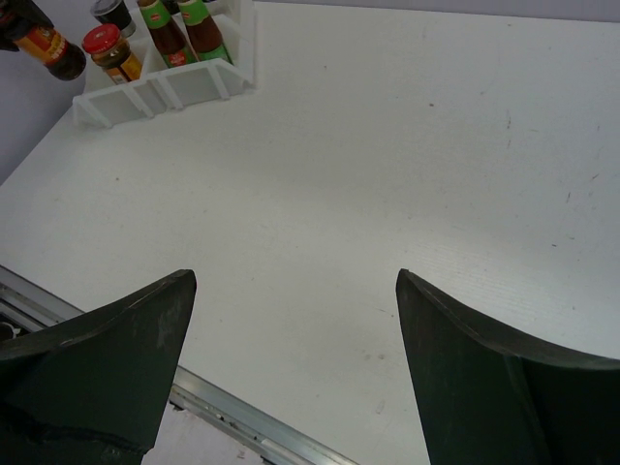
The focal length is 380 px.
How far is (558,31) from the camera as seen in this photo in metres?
0.58

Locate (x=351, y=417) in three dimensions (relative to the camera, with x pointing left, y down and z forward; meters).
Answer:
(-0.043, 0.188, 0.397)

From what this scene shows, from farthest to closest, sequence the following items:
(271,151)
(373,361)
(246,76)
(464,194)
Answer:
1. (246,76)
2. (271,151)
3. (464,194)
4. (373,361)

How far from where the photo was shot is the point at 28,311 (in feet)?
1.86

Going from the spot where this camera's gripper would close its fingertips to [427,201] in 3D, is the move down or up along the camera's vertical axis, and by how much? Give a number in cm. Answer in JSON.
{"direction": "up", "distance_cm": 6.4}

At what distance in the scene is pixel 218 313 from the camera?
48.8 cm

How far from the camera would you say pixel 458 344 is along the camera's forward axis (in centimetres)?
9.0

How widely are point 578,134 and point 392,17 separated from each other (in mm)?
383

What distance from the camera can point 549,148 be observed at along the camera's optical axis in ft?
1.60

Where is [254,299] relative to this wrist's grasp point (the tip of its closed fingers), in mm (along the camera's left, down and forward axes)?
(65, 62, 336)

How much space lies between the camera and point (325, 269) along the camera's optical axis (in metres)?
0.48

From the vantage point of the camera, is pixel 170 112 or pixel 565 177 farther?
pixel 170 112

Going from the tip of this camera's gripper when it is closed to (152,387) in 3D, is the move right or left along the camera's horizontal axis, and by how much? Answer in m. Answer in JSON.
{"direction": "left", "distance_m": 0.041}

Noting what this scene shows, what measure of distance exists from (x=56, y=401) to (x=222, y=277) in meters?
0.45

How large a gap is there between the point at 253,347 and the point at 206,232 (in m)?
0.19

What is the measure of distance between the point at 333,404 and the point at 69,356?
1.230 ft

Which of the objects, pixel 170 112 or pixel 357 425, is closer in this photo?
pixel 357 425

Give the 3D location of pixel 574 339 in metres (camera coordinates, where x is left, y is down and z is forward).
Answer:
(-0.270, 0.103, 0.382)

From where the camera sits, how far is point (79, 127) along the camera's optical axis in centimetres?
74.7

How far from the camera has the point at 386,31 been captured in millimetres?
669

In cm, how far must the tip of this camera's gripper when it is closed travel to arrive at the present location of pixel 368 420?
30.4

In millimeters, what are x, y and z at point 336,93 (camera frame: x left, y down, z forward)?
(-43, -239, 624)

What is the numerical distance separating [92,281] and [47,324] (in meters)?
0.09

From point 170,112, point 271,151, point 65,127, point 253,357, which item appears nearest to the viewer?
point 253,357

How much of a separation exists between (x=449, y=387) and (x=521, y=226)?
1.374ft

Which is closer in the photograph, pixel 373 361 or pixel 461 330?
pixel 461 330

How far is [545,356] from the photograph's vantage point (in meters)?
0.07
